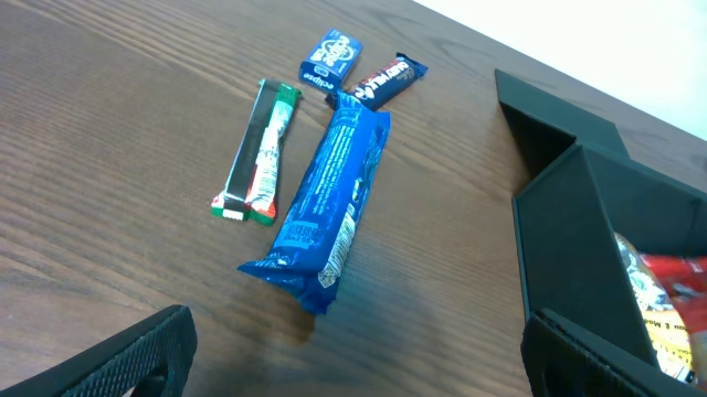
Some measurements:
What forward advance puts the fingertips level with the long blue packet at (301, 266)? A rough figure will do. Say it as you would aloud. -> Eight centimetres.
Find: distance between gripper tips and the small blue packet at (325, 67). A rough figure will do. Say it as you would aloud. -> Twenty-eight centimetres.
